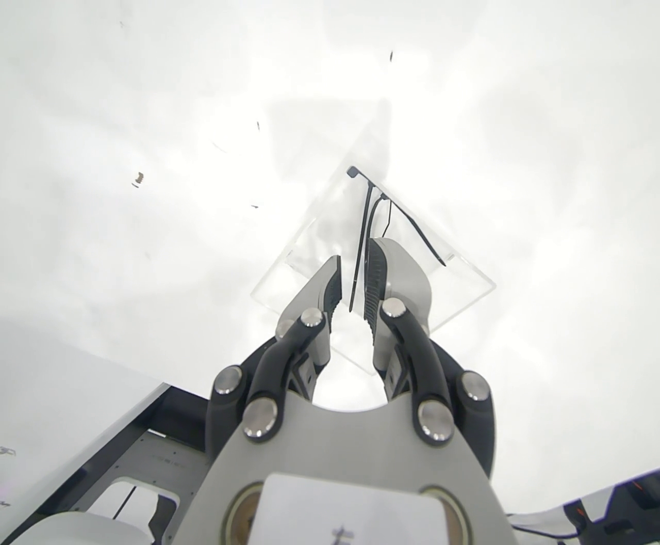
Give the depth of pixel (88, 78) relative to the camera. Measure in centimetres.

It's roughly 12.9 cm from the lens.

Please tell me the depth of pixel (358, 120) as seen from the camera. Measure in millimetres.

It's 125 mm away.

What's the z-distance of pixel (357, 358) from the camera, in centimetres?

I'd say 20.7 cm.

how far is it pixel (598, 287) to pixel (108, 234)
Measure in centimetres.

About 34.9 cm.

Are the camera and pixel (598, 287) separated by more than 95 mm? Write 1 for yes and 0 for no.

1

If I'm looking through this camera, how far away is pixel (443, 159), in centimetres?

I'd say 13.0 cm.

